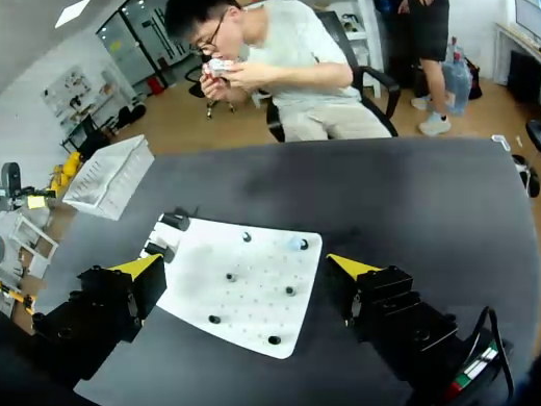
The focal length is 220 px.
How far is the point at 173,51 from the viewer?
3.095 metres

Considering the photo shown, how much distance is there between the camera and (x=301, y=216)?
30.7cm

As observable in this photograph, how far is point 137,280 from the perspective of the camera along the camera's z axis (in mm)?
77

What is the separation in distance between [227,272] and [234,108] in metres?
2.226

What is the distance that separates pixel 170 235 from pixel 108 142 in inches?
135.53

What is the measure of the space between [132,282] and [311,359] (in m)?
0.209

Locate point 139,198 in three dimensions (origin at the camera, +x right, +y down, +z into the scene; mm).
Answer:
(-315, -6, 469)

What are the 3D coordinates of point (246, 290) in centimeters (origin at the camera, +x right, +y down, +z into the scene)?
(-2.9, 11.0, 25.9)

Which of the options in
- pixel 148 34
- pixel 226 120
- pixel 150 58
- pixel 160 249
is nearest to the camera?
pixel 160 249

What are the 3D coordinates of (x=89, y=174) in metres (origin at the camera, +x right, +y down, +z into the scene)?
(-0.642, -0.087, 0.589)

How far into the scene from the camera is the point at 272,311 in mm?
234

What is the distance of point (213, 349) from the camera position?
0.225 m

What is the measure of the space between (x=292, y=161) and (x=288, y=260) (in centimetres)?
18.1

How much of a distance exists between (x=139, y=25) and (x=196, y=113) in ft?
8.496

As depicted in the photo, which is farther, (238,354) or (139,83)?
(139,83)

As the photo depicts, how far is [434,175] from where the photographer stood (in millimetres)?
265

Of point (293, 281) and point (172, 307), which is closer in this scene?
point (293, 281)

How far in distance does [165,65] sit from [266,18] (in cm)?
407.9

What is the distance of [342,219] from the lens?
11.14 inches

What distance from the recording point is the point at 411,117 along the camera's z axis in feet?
4.460

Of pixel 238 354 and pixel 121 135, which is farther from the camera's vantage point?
pixel 121 135

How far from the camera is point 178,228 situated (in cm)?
34.3

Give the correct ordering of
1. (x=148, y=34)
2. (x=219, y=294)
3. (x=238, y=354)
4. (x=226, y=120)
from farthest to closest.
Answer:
(x=148, y=34) → (x=226, y=120) → (x=219, y=294) → (x=238, y=354)
